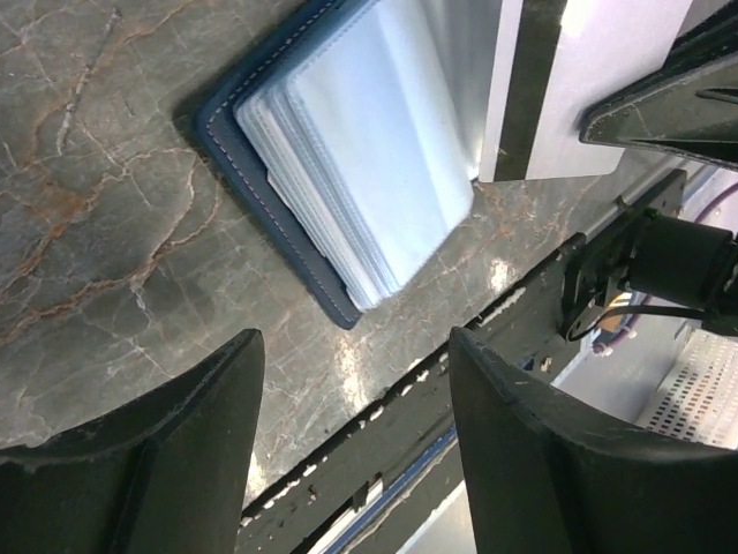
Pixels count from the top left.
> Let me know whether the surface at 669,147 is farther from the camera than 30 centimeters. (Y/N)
N
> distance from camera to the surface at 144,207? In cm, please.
13.0 centimeters
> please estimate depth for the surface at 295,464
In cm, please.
20.8 centimeters
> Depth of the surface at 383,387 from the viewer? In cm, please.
23.5 centimeters
